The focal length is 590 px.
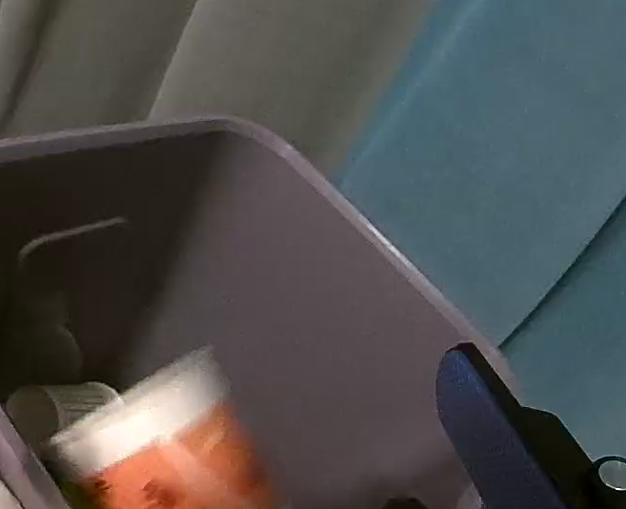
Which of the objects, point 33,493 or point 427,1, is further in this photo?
point 427,1

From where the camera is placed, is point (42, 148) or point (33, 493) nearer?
point (33, 493)

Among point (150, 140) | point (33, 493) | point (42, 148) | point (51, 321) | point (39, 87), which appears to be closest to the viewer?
point (33, 493)

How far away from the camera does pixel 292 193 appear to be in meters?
0.337

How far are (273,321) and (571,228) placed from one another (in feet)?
0.619

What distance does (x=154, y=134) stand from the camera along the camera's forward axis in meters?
0.283

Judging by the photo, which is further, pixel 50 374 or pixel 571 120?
pixel 50 374

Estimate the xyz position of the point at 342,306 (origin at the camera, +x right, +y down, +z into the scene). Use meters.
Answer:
(0.018, 0.030, 0.338)

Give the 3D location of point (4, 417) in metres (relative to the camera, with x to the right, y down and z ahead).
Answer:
(-0.082, 0.047, 0.138)

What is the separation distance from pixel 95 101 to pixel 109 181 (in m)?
0.121

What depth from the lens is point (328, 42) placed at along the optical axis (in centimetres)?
31.0

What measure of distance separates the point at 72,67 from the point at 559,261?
0.322 meters

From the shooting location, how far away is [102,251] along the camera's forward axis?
310mm

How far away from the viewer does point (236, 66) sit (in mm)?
321

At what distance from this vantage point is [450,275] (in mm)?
314

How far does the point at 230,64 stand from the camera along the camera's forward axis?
32.0 centimetres

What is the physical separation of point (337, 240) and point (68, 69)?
21.2cm

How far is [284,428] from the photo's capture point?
38.3 cm

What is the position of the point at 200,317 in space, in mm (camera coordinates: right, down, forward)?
(-77, 44, 395)

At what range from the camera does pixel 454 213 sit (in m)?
0.303

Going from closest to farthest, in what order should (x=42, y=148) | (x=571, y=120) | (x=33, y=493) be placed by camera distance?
(x=33, y=493)
(x=42, y=148)
(x=571, y=120)

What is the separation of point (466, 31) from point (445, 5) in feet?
0.097

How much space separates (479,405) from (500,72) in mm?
208
